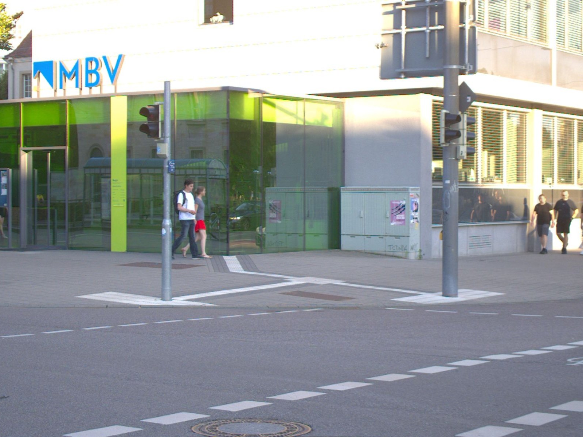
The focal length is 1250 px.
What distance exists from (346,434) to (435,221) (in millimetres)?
23069

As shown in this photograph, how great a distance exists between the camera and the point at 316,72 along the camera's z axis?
32.4m

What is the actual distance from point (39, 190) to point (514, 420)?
24791mm

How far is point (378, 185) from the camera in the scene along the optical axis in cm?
3112

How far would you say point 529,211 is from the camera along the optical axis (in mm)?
35663

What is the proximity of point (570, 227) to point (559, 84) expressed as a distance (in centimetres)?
405

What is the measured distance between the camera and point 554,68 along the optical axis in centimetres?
3556

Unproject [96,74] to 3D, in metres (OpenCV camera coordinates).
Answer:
(-5.78, -4.24, 36.96)

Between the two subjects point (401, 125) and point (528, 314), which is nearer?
point (528, 314)

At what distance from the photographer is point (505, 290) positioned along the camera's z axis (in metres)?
23.2

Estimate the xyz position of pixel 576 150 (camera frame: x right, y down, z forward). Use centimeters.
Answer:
(876, -208, 3839)

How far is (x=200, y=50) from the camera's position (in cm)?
3463

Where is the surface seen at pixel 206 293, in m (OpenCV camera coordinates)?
(-1.43, 1.25, 20.93)

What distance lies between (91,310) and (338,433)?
10.8 metres

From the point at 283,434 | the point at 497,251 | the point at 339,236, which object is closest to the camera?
the point at 283,434

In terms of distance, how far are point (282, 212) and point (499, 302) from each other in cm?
1209

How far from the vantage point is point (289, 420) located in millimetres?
8613

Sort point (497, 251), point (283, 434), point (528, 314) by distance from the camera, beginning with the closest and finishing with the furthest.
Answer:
point (283, 434) → point (528, 314) → point (497, 251)

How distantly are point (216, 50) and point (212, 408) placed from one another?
1018 inches

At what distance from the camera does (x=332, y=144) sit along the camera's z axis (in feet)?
107

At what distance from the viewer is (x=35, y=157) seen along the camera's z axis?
32.1 m

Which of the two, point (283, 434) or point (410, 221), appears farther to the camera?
point (410, 221)

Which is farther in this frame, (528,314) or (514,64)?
(514,64)
